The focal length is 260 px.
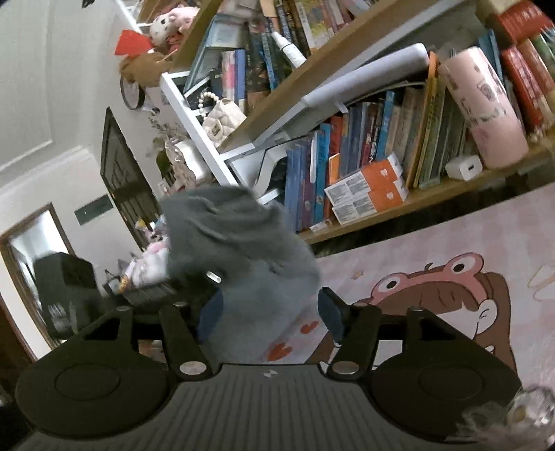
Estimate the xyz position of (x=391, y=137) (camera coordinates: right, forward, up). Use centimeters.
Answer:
(22.0, 40.4, 16.7)

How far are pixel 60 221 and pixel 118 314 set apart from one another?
3071 mm

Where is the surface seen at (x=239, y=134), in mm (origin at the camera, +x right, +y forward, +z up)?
(-66, 560, 219)

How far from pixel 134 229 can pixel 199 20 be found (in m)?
2.425

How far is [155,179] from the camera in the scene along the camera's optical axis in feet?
5.264

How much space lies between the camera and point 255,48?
473mm

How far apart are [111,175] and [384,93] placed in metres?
2.623

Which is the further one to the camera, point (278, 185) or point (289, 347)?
point (278, 185)

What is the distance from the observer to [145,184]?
5.801 feet

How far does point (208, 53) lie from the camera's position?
19.49 inches

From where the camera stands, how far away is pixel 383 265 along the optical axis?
338 millimetres

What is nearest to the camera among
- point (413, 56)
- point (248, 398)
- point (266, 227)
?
point (248, 398)

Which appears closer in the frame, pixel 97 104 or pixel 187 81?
pixel 187 81

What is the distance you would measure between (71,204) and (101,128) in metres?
1.014

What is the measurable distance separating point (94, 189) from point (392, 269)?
3.064 m

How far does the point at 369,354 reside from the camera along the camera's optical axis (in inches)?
2.37

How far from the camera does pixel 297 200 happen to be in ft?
2.055

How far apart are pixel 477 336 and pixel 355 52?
18.50 inches

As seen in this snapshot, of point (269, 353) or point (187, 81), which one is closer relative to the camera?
point (269, 353)

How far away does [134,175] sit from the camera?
182.9 cm

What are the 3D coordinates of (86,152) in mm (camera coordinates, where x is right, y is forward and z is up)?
(-2157, 2430, 937)

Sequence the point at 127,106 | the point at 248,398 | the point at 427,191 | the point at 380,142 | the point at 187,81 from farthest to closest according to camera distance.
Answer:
the point at 127,106, the point at 187,81, the point at 380,142, the point at 427,191, the point at 248,398

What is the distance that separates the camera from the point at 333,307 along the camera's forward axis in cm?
10.3
